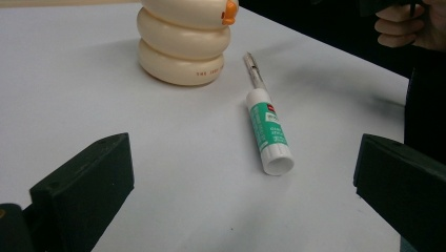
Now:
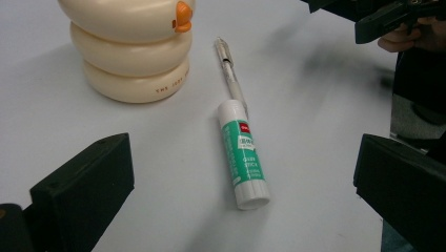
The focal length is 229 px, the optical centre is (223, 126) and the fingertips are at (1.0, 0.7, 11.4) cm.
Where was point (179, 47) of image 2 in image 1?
[221, 39]
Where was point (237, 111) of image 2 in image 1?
[264, 96]
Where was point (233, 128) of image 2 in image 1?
[261, 107]
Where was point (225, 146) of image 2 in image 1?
[253, 123]
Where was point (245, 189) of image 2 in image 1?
[272, 150]
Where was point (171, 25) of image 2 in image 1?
[221, 16]
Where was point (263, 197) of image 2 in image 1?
[289, 157]
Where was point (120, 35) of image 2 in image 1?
[179, 17]
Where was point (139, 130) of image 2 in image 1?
[177, 106]
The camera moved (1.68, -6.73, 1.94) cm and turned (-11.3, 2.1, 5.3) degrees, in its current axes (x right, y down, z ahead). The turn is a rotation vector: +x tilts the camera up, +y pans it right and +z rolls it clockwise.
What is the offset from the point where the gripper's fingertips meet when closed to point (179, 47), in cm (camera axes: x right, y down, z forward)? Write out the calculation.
In image 1: (221, 39)
Lens distortion: small
Without the rotation = (221, 39) rotated by (11.3, -2.1, -5.3) degrees = (201, -17)
Parallax in y = -17 - 47 = -64 px
Pixels from centre = -17 - 126 = -143 px
Depth = (focal length * move down - pixels from centre * move ahead) / parallax = (229 * (-6.73) - (-143) * 1.94) / (-64) = (-1541.17 - (-277.42)) / (-64) = -1263.75 / (-64) = 19.7 cm
Right of the camera = (x - centre x) * depth / focal length = (179 - 223) * 19.7 / 229 = -3.8 cm
Down from the camera = (y - centre y) * depth / focal length = (47 - 126) * 19.7 / 229 = -6.8 cm
Offset = (right, down, depth) - fingertips = (-3.8, -6.8, 19.7) - (1.0, 0.7, 11.4) = (-4.8, -7.5, 8.3) cm
Between the fingers? no
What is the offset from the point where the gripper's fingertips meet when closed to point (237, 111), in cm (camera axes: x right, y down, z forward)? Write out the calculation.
In image 1: (264, 96)
Lens distortion: small
Without the rotation = (264, 96) rotated by (11.3, -2.1, -5.3) degrees = (252, 45)
Parallax in y = 45 - 111 = -66 px
Pixels from centre = 45 - 126 = -81 px
Depth = (focal length * move down - pixels from centre * move ahead) / parallax = (229 * (-6.73) - (-81) * 1.94) / (-66) = (-1541.17 - (-157.14)) / (-66) = -1384.03 / (-66) = 21.0 cm
Right of the camera = (x - centre x) * depth / focal length = (237 - 223) * 21.0 / 229 = 1.3 cm
Down from the camera = (y - centre y) * depth / focal length = (111 - 126) * 21.0 / 229 = -1.4 cm
Offset = (right, down, depth) - fingertips = (1.3, -1.4, 21.0) - (1.0, 0.7, 11.4) = (0.3, -2.1, 9.6) cm
Between the fingers? no
